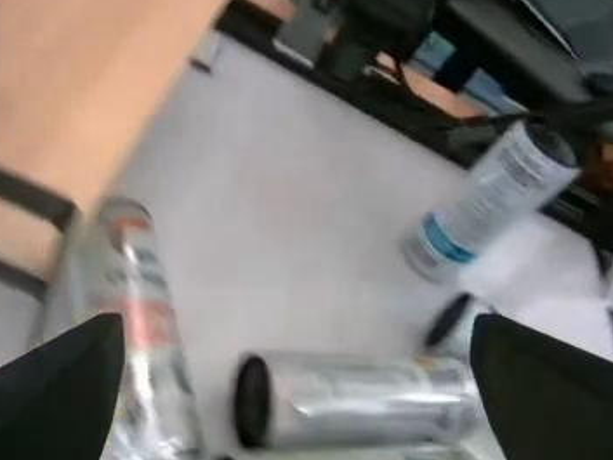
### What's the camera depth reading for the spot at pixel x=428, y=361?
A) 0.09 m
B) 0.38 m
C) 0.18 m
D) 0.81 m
B

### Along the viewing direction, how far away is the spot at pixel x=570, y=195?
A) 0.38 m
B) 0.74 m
B

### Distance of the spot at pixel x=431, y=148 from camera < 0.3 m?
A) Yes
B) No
B

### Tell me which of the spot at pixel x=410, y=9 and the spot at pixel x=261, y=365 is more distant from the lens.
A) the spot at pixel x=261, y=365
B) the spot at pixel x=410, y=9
B

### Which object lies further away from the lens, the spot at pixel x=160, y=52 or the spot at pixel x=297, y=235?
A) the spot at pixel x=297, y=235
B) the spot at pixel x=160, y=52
A

